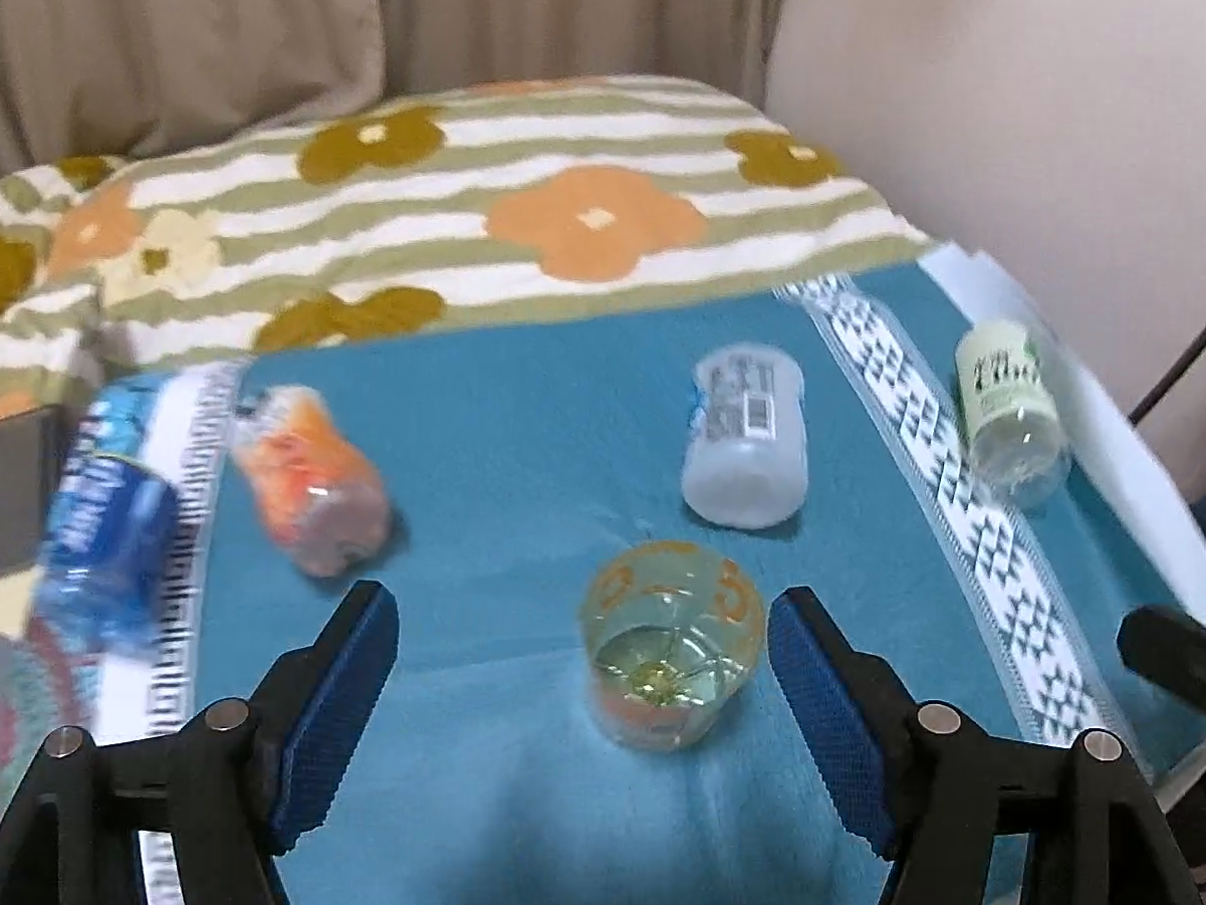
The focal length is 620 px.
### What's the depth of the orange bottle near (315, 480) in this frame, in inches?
About 9.7 in

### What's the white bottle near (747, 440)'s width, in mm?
About 54 mm

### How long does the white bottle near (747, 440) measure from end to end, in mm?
About 92 mm

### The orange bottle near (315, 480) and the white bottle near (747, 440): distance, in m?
About 0.186 m

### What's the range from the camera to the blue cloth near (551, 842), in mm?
About 205 mm

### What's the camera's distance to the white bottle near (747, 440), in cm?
About 26.2 cm

